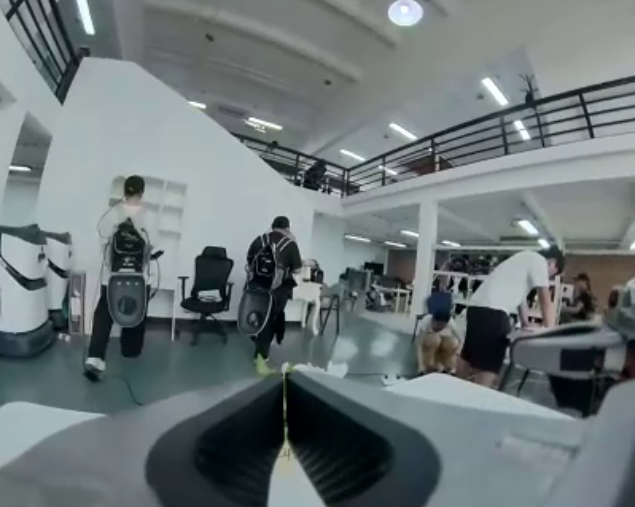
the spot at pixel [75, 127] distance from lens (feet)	5.8
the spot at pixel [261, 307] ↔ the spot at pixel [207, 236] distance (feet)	4.3
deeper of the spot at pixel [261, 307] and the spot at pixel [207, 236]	spot at pixel [207, 236]
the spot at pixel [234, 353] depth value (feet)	7.5
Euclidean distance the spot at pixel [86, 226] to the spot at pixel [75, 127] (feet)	4.1
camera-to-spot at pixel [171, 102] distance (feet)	8.0
